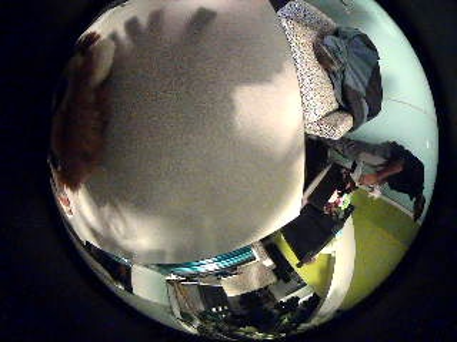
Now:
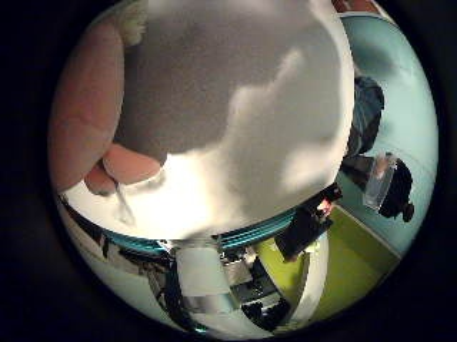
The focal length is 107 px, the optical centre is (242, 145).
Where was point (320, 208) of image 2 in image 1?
[332, 201]
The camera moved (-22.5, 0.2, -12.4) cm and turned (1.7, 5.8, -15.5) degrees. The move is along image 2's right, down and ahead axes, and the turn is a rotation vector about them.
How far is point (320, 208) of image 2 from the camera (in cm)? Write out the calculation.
In image 1: (332, 201)
Lens distortion: too large to triangulate
Estimated depth ≈ 68.3 cm
